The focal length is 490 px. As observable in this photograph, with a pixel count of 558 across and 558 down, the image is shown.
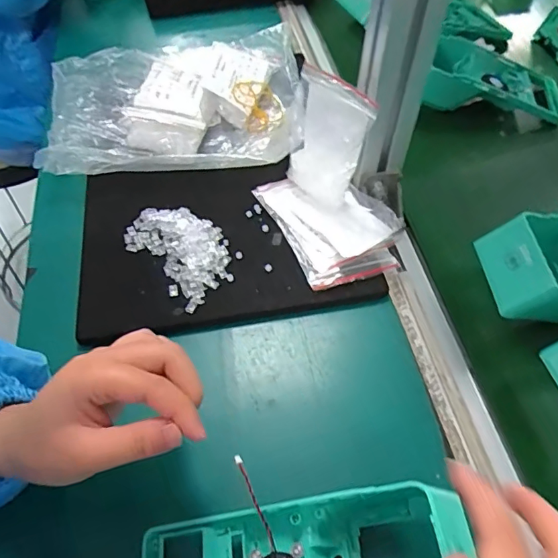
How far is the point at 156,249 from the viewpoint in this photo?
16.61 inches

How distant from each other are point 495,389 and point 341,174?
0.214 meters

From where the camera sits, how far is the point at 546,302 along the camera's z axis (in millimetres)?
367

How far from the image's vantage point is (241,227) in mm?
433

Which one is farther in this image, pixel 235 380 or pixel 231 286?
pixel 231 286

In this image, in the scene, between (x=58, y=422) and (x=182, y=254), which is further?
(x=182, y=254)

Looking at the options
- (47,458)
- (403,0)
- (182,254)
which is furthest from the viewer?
(182,254)

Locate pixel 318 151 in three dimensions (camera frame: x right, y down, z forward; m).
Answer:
(0.035, -0.112, 0.432)

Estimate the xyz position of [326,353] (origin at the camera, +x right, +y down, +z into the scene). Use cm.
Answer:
(3.6, 5.7, 37.4)

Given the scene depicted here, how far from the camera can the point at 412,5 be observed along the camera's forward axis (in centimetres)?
32.5

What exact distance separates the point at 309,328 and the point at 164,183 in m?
0.204

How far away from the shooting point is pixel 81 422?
24.4 centimetres

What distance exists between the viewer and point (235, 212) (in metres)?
0.440

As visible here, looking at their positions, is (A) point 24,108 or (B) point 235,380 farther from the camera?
(A) point 24,108

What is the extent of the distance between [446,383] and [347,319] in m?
0.087

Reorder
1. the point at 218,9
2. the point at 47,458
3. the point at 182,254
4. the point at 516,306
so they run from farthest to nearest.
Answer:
the point at 218,9 > the point at 182,254 > the point at 516,306 > the point at 47,458

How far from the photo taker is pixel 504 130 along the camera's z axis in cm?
54.7

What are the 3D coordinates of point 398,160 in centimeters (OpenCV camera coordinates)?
(10.4, -10.4, 42.8)

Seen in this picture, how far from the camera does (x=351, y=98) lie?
379mm

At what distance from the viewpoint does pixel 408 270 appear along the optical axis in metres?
0.423

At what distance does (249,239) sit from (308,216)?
2.47 inches

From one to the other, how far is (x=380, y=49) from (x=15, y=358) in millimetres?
327

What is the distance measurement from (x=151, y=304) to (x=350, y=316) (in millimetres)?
158
